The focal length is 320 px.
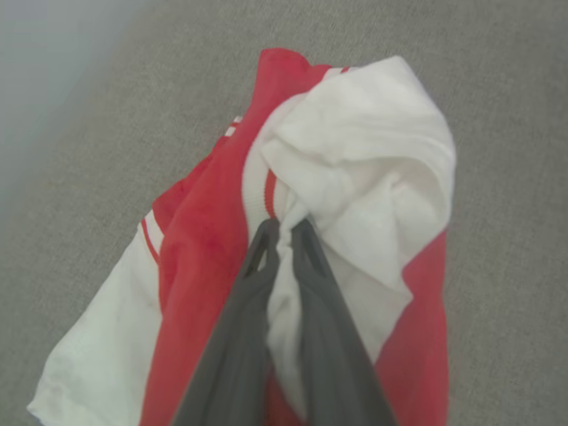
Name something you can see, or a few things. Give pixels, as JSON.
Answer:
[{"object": "garment", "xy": [352, 162]}]

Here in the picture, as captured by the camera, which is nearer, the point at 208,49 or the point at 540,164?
the point at 540,164

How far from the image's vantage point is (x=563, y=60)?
22.4 centimetres

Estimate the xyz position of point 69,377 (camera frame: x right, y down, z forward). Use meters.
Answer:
(-0.129, 0.099, 0.194)

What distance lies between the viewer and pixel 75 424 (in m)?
0.19

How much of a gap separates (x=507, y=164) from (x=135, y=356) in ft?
0.86

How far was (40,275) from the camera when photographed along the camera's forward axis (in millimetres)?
226

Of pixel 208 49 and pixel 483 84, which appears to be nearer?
pixel 483 84

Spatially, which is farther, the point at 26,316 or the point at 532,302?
the point at 26,316

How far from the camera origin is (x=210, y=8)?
27.5 centimetres

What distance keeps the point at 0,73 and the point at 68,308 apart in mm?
293

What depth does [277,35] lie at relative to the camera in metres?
0.25

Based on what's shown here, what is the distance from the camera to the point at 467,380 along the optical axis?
0.565ft

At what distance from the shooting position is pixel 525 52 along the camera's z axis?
0.23 m

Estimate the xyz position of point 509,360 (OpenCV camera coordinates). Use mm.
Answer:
(126, 83, 174)

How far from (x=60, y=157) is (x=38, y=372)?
0.16 meters

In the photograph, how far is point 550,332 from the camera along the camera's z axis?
0.580 ft

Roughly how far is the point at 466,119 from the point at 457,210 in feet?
0.22
